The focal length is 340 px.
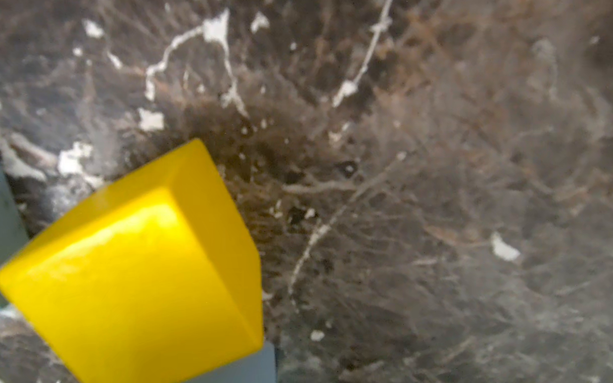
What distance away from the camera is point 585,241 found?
0.091 meters

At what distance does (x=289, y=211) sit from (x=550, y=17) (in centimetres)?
5.9

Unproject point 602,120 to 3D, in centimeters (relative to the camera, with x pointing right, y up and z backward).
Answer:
(6.0, 1.3, -8.1)

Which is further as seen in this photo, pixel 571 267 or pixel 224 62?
pixel 571 267

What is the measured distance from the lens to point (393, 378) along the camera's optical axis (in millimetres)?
99

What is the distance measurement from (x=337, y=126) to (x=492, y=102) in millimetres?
31

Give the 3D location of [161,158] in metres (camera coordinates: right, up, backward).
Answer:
(-0.029, 0.006, -0.065)

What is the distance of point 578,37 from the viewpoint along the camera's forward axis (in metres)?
0.075

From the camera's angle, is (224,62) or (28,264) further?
(224,62)

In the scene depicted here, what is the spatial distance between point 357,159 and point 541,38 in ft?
0.127

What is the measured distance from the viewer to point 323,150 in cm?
7.4

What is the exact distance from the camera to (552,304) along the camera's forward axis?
0.316 feet

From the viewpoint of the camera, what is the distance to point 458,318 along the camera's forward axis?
0.094m

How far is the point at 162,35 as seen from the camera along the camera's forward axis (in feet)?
0.206

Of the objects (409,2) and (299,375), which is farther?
(299,375)

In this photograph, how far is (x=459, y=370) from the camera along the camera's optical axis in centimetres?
10.1

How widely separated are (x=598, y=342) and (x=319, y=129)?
9.6cm

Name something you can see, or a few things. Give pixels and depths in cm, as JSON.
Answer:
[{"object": "yellow cube", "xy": [135, 277], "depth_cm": 4.5}]
